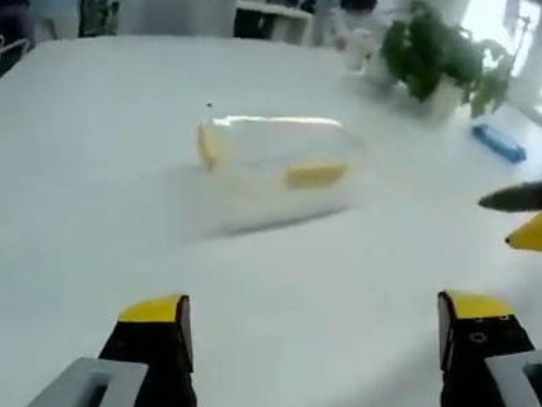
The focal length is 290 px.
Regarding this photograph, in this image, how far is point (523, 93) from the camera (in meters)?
2.990

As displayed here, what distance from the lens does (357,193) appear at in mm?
360

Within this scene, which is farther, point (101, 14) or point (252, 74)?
point (101, 14)

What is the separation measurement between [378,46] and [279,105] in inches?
20.66

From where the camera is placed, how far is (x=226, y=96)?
51.9 centimetres

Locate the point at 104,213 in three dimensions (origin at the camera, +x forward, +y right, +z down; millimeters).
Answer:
(258, -166, 16)

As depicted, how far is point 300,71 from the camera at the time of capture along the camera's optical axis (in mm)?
747

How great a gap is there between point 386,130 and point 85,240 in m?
0.533

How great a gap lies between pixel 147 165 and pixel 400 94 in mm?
768

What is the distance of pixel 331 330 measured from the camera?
0.704ft

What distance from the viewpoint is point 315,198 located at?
13.24 inches

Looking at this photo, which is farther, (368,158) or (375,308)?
(368,158)

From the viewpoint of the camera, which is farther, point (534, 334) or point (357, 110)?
point (357, 110)

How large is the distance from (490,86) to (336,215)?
0.646 metres

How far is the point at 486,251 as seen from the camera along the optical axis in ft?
0.992

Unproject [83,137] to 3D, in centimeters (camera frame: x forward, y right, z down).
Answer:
(33.9, -26.3, -7.7)

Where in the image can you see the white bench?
(58, 229)

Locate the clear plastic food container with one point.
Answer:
[275,166]

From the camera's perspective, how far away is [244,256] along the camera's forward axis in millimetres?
258

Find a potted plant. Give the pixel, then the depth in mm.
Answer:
(438, 62), 546 mm
